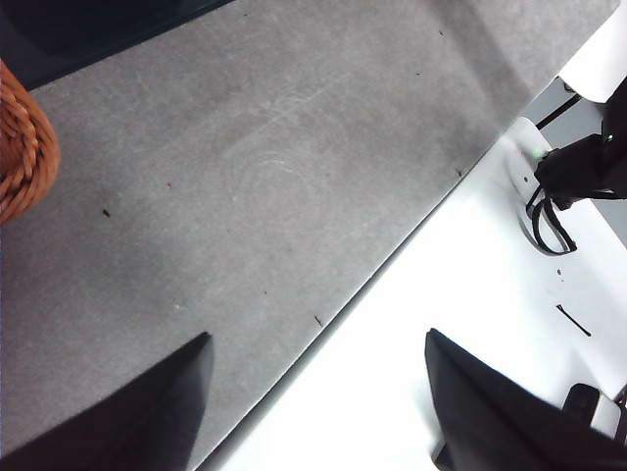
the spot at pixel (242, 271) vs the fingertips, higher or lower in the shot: higher
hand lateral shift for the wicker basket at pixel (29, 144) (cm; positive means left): 13.6
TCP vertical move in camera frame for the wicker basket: up
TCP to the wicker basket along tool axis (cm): 10.4
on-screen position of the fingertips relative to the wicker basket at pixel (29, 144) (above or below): below
